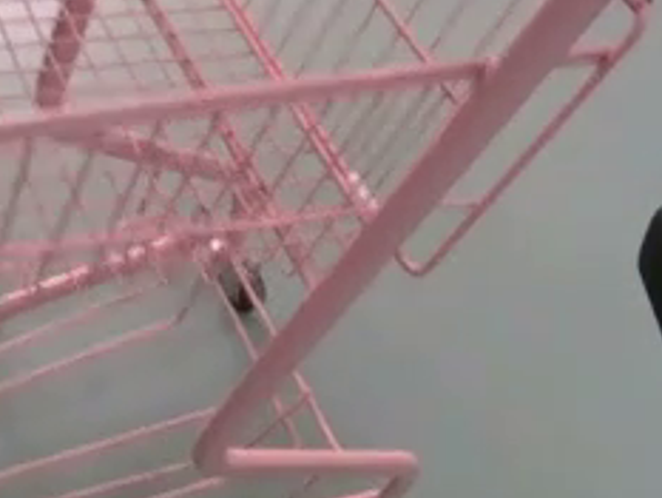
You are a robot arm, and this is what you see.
> Give me the range from the camera to pixel (x=635, y=348). Round it.
approx. 137 cm
> Give me the direct distance from pixel (x=617, y=106) to pixel (x=103, y=496). Round it.
approx. 113 cm
> Is pixel (x=103, y=496) less than 70 cm from the camera?
no
> how far away is pixel (x=600, y=140) from the camera in this shot
Round it.
approx. 162 cm
> Tell me the distance from the viewpoint to pixel (x=487, y=246). Round it.
approx. 140 cm
